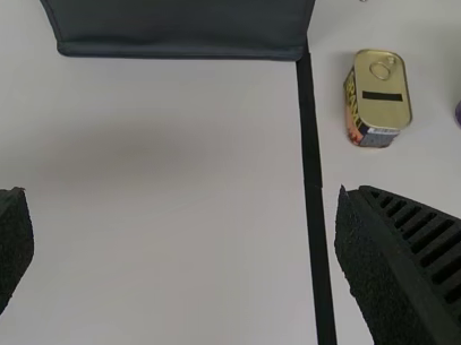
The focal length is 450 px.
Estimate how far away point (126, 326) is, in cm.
41.2
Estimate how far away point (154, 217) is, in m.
0.457
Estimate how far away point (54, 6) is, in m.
0.480
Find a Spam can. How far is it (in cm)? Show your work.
Location: (375, 86)
Edges: (375, 50), (380, 147)
Apparent size = √((380 - 375)² + (147 - 50)²) = 97 px
Real size ≈ 11.0 cm
Depth = focal length × real size / apparent size = 450 × 11.0 / 97 = 51.0 cm
